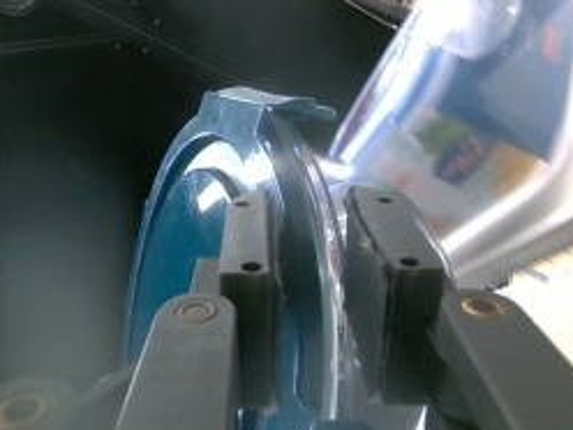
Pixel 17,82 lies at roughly 141.0 cm from the camera.
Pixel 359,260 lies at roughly 8.8 cm from the camera.
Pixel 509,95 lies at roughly 19.8 cm from the camera.
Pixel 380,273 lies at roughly 7.9 cm from the camera.
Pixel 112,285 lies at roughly 131.7 cm from the camera.
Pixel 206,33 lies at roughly 146.7 cm from the camera.
